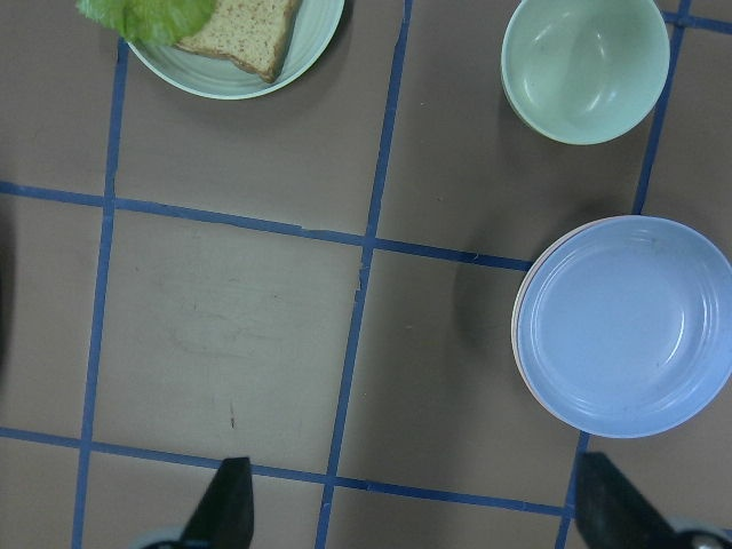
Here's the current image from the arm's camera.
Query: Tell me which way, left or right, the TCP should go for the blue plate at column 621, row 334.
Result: Right.
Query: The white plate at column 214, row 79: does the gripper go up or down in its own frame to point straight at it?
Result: Up.
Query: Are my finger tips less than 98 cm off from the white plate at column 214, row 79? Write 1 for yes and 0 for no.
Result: 1
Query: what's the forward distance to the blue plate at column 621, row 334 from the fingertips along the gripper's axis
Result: 34.2 cm.
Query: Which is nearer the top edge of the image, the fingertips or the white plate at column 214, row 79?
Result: The white plate at column 214, row 79.
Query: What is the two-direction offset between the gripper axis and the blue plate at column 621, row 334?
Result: 22.8 cm to the right and 3.4 cm down.
